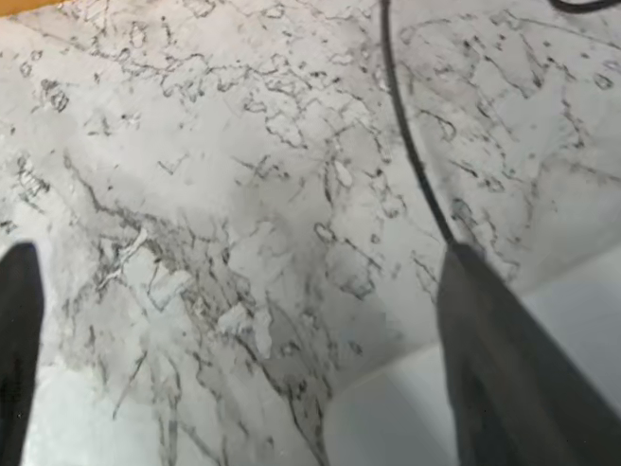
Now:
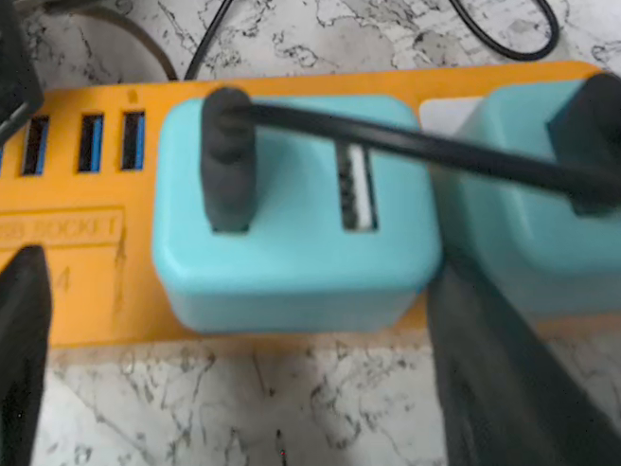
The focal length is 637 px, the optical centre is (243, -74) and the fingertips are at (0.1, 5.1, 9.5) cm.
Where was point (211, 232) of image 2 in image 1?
out of view
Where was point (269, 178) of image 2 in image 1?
out of view
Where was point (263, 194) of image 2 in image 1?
out of view
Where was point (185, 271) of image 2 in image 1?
out of view
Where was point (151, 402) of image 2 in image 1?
[78, 19]
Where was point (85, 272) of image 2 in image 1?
out of view
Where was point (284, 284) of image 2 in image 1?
out of view
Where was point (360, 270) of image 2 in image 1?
out of view
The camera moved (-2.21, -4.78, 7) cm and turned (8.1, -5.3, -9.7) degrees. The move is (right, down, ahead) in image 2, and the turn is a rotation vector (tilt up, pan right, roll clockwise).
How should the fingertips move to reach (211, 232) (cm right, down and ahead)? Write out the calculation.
Match in image 1: out of view, so can't triangulate
Depth by eye ≈ 8.9 cm
Right of the camera ≈ -0.4 cm
Down from the camera ≈ 4.0 cm
From the fingertips = (right, down, depth) - fingertips = (-0.4, 4.0, 8.9) - (0.1, 5.1, 9.5) = (-0.5, -1.1, -0.6) cm
Between the fingers? maybe
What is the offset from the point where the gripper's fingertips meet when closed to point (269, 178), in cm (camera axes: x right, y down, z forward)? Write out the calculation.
Match in image 1: out of view, so can't triangulate
Depth by eye ≈ 9.3 cm
Right of the camera ≈ 0.4 cm
Down from the camera ≈ 3.4 cm
From the fingertips = (right, down, depth) - fingertips = (0.4, 3.4, 9.3) - (0.1, 5.1, 9.5) = (0.3, -1.7, -0.2) cm
Between the fingers? maybe
